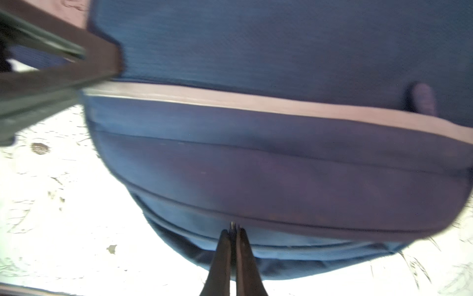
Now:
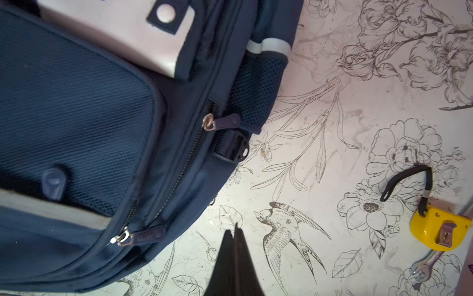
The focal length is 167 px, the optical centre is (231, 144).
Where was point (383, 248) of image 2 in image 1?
out of view
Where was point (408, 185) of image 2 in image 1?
out of view
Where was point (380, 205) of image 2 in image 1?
out of view
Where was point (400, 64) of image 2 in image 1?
out of view
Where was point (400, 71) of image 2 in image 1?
out of view
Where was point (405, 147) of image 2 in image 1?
out of view
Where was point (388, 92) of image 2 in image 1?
out of view
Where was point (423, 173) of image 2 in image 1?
out of view
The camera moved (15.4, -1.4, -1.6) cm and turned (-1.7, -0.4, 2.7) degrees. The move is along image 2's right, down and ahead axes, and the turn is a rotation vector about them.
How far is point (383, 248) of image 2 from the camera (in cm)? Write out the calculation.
Match in image 1: out of view, so can't triangulate
Depth: about 25.6 cm
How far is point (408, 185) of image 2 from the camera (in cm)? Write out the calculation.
Match in image 1: out of view, so can't triangulate
Depth: about 24.5 cm
